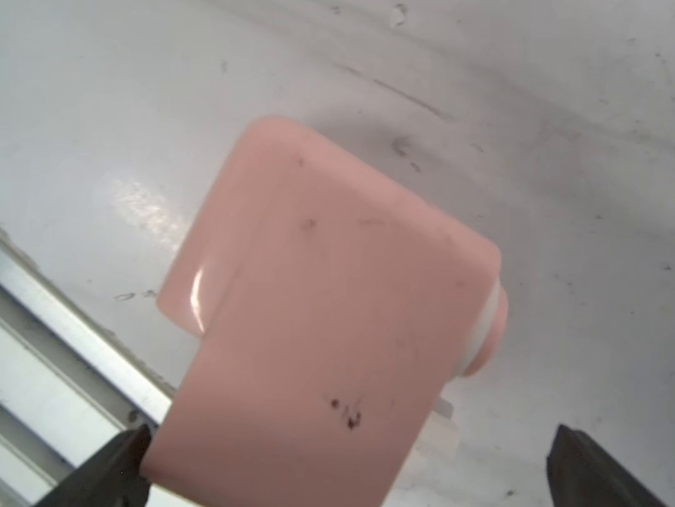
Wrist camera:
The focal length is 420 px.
Q: How far does the camera sit from the spot at pixel [226, 30]? (Unit: cm) Tell me briefly.
A: Approximately 12.7 cm.
Q: At what distance from the camera does the spot at pixel [111, 130] appear? (Unit: cm) Tell me briefly.
A: The depth is 13.2 cm.
Q: Checking: how far is the spot at pixel [579, 454] from my camera right now? (Unit: cm) Tell me briefly.
A: Somewhere near 9.0 cm.
Q: how far is it the spot at pixel [43, 417] to the spot at pixel [170, 17]
(Unit: cm) Tell me briefly.
A: Estimated: 12.7 cm.
Q: For this image, determine the depth of the spot at pixel [170, 17]. (Unit: cm) Tell me briefly.
A: 12.6 cm from the camera.
Q: What's the distance from my viewpoint to the spot at pixel [43, 417]? (Unit: cm) Tell me briefly.
A: The camera is 14.7 cm from the spot at pixel [43, 417].
Q: Give the depth of the spot at pixel [615, 140] relative to the camera. (Unit: cm) Tell me briefly.
A: Estimated at 13.2 cm.
Q: how far apart the spot at pixel [226, 30] and the spot at pixel [615, 140]
(Unit: cm) Tell me briefly.
A: The distance is about 13.0 cm.
